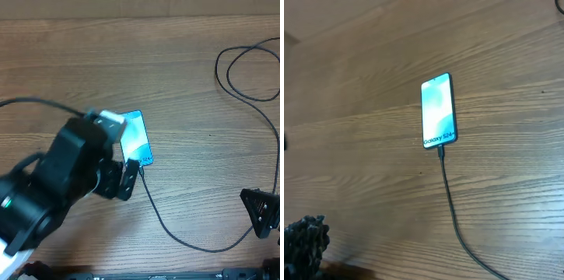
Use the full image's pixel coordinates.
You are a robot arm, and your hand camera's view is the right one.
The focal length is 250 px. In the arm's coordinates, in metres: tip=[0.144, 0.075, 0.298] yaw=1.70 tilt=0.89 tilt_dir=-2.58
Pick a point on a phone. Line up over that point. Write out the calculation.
Phone: at (439, 109)
Where the gripper would land: (553, 232)
Gap right in the image ≈ -0.191 m
Gap up in the image ≈ 0.238 m
Image right, in the arm's axes = (cos(yaw), sin(yaw)) = (cos(1.70), sin(1.70)) = (-0.129, 0.992)
Image up, in the arm's axes = (-sin(yaw), cos(yaw)) = (-0.992, -0.129)
Move = gap right · image right + gap up · image up = -0.191 · (-0.129, 0.992) + 0.238 · (-0.992, -0.129) = (-0.211, -0.220) m
Target = tip + move = (0.144, 0.075) + (-0.211, -0.220) = (-0.067, -0.145) m
Distance to move = √((-0.211)² + (-0.220)²) = 0.305 m
Lined up before moving (within 0.02 m)? 0.305 ≥ 0.02, so no
